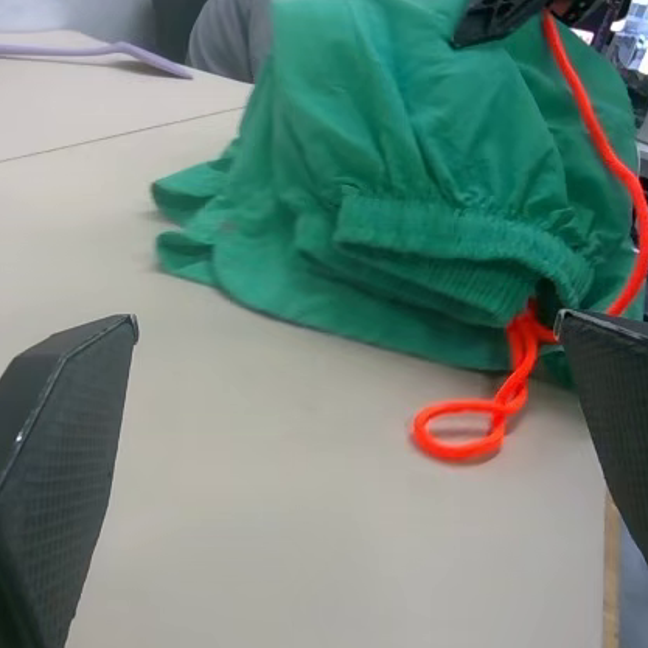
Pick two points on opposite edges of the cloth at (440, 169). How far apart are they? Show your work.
Physical span ≈ 18.9 cm
Edges: (245, 116), (630, 222)
Span in the image = √((630 - 245)² + (222 - 116)²) = 399 px
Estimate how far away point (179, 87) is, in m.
0.76
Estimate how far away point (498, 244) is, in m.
0.24
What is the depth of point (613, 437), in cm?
8.4
